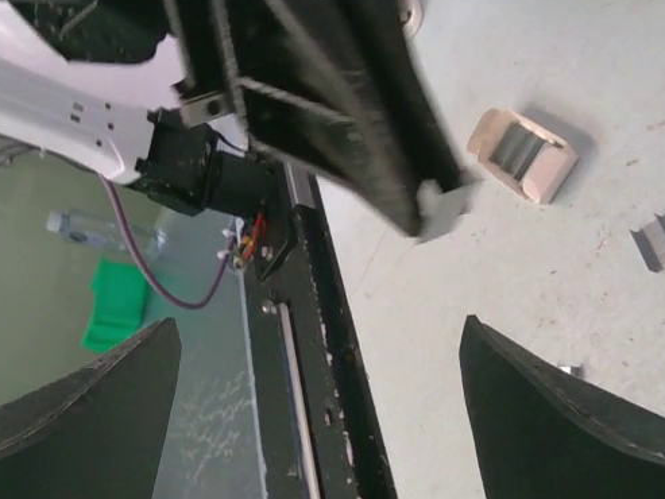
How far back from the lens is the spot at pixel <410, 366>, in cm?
37 centimetres.

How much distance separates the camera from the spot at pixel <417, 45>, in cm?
45 centimetres.

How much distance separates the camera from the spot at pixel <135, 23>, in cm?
27 centimetres.

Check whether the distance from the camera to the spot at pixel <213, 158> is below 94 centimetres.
Yes.

